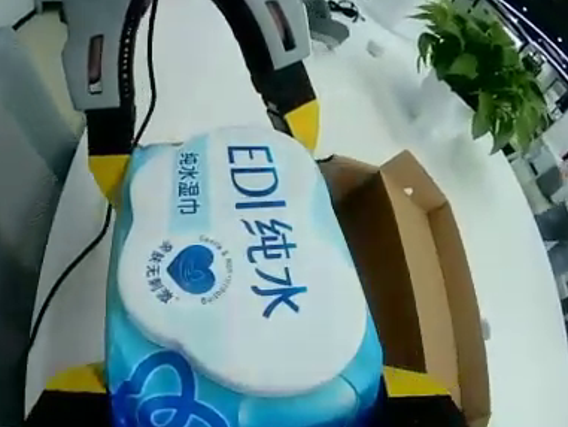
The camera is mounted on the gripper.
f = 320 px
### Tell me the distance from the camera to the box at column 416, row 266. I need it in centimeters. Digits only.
29.1

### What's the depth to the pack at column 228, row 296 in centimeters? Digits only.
8.1

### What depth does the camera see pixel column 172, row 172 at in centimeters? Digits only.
11.2

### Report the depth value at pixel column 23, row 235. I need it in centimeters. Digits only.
21.1

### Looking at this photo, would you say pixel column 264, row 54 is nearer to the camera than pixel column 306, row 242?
no

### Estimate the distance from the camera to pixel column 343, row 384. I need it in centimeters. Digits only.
7.6

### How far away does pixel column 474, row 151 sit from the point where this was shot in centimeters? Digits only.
77.0

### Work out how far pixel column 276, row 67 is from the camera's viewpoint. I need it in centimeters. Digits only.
13.4

